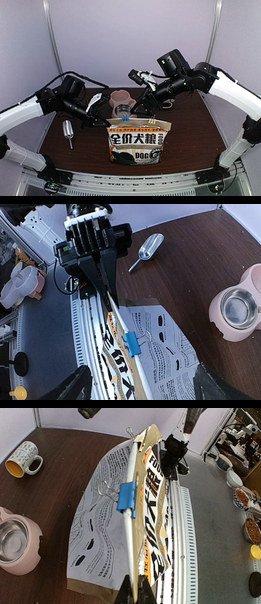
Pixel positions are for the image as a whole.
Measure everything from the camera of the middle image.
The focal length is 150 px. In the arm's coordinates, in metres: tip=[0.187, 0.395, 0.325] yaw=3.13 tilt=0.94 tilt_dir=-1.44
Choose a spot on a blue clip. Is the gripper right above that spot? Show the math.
Blue clip: at (132, 343)
Spot straight below the gripper: (156, 372)
Offset right in the image: about -0.018 m
Offset up in the image: about 0.031 m
Image right, in the arm's axes = (cos(yaw), sin(yaw)) = (cos(3.13), sin(3.13)) = (-1.000, 0.012)
Image up, in the arm's axes = (-sin(yaw), cos(yaw)) = (-0.012, -1.000)
Move = offset right * image right + offset up * image up = -0.018 * (-1.000, 0.012) + 0.031 * (-0.012, -1.000) = (0.018, -0.031) m
Target = tip + move = (0.187, 0.395) + (0.018, -0.031) = (0.205, 0.364) m
Distance to move = sqrt(0.018^2 + (-0.031)^2) = 0.036 m
Lined up (within 0.02 m)? 0.036 >= 0.02, so no
